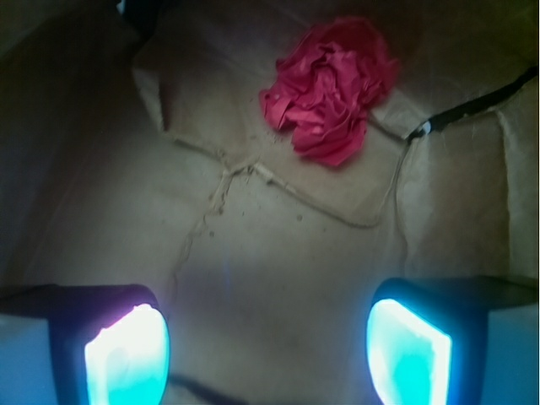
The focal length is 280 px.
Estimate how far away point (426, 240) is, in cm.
14.3
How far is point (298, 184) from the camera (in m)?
0.153
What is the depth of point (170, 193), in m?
0.145
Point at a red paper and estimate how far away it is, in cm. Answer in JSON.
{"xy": [332, 89], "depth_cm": 12.2}
